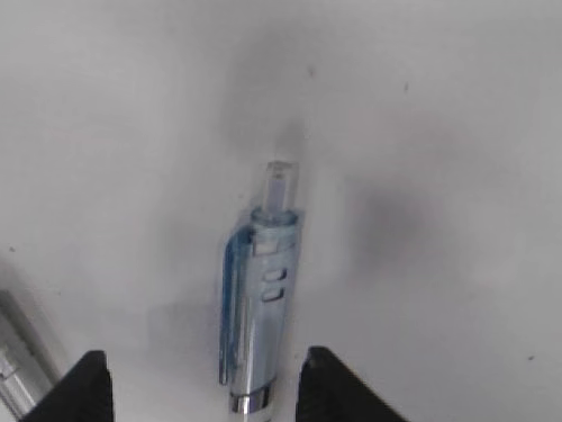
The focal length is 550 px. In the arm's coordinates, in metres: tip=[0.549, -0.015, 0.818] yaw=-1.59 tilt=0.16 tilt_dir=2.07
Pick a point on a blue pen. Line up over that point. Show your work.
Blue pen: at (251, 371)
Where the gripper would land: (211, 311)
Gap right in the image ≈ 0.010 m
Gap up in the image ≈ -0.012 m
Image right, in the arm's axes = (cos(yaw), sin(yaw)) = (cos(-1.59), sin(-1.59)) = (-0.019, -1.000)
Image up, in the arm's axes = (-sin(yaw), cos(yaw)) = (1.000, -0.019)
Move = gap right · image right + gap up · image up = 0.010 · (-0.019, -1.000) + (-0.012) · (1.000, -0.019) = (-0.012, -0.010) m
New position = tip + move = (0.549, -0.015) + (-0.012, -0.010) = (0.537, -0.025) m
Distance to move = √((-0.012)² + (-0.010)²) = 0.016 m
Lined up to begin with (within 0.02 m)? 0.016 < 0.02, so yes
